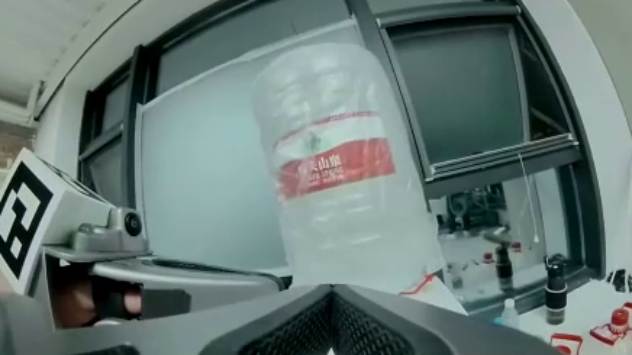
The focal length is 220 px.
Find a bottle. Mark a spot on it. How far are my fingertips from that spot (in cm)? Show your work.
Where the fingertips would meet: at (325, 284), depth ≈ 10.7 cm
Bottle: at (355, 218), depth ≈ 28.8 cm
Forward = object depth - fingertip depth = 28.8 - 10.7 = 18.1 cm
Right of the fingertips ≈ 3.0 cm
Down from the fingertips ≈ -0.5 cm
Distance = √(forward² + right² + down²) = √(18.1² + 3.0² + (-0.5)²) = 18.4 cm
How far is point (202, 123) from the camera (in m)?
1.145
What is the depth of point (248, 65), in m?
1.115
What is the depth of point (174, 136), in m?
1.182
